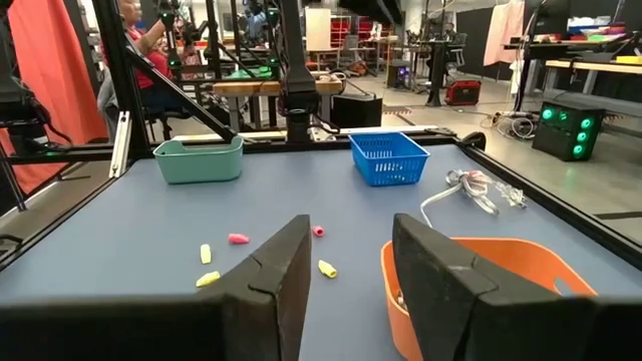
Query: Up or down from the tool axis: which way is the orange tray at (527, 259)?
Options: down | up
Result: down
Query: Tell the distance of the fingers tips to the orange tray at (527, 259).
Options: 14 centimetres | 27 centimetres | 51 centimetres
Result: 27 centimetres
